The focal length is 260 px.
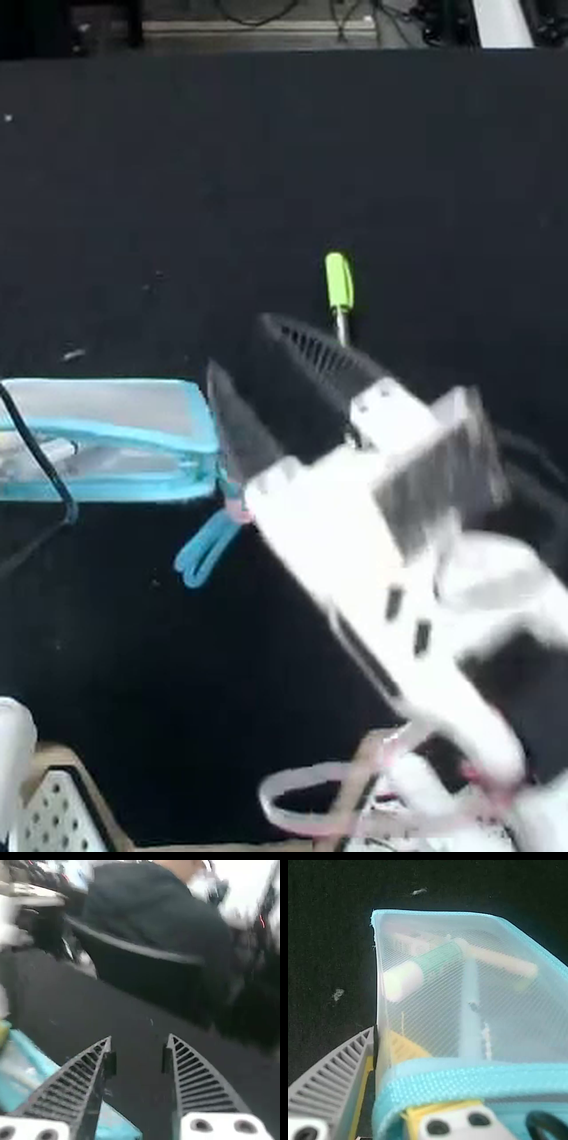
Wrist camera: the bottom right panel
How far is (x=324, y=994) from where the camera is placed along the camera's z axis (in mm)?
257

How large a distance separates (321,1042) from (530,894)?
0.850 feet

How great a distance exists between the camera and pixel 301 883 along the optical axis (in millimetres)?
266

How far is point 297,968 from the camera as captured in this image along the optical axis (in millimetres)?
259

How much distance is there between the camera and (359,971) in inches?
10.24

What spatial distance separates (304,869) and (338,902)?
5.0cm

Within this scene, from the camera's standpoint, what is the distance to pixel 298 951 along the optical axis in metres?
0.261

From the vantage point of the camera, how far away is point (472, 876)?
276 mm

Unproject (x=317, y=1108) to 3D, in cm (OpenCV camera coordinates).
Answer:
(-3.3, 3.2, 7.7)

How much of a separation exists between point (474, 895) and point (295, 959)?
0.632ft

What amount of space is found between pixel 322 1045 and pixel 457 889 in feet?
0.680

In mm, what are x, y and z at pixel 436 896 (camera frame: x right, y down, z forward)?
(8, -105, 270)

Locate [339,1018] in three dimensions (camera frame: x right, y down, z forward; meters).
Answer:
(-0.088, 0.018, 0.257)

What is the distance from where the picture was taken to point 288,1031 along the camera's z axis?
254 mm

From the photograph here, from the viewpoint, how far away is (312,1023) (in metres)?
0.255

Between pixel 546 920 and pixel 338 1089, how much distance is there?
268 millimetres

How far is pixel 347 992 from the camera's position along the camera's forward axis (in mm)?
258

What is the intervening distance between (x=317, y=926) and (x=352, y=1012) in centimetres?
9.6
